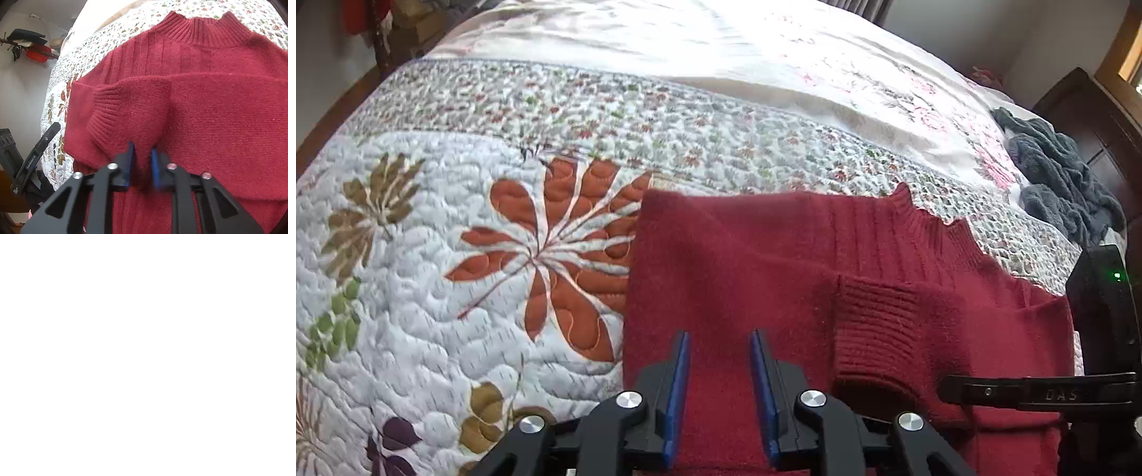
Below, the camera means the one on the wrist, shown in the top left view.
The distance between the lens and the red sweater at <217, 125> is 101 millimetres.
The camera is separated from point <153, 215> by 117 millimetres.
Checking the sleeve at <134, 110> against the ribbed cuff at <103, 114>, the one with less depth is the sleeve.
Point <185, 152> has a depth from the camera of 112 millimetres.
